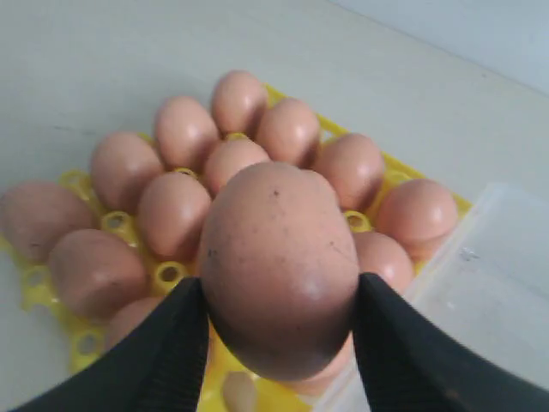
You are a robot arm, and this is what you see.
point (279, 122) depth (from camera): 26.3 centimetres
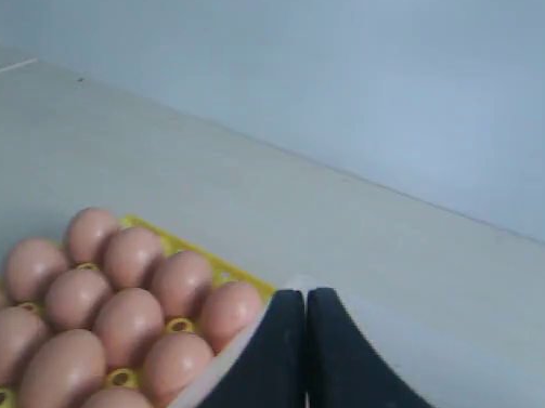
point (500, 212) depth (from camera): 49.5 centimetres
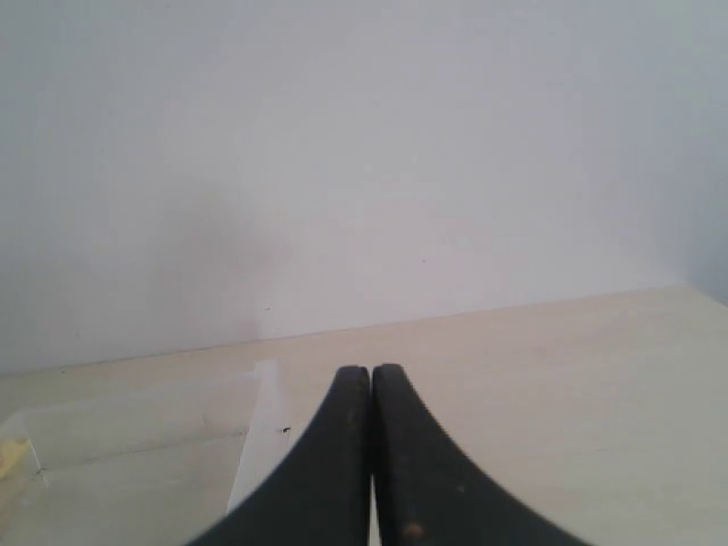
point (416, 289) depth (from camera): 71.4 centimetres
